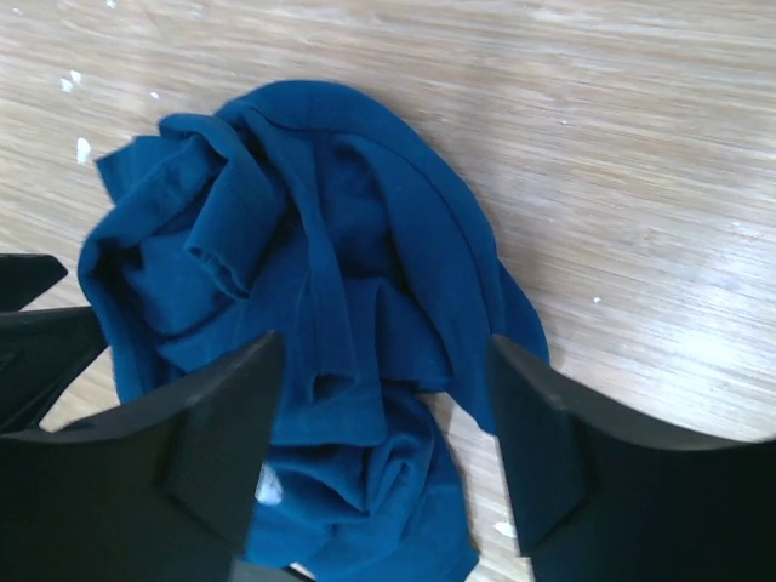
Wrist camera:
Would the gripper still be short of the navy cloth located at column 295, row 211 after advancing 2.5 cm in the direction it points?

yep

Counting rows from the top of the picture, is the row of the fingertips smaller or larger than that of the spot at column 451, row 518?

smaller

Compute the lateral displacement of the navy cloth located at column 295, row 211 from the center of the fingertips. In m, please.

0.034 m left

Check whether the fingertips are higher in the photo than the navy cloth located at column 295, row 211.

nope

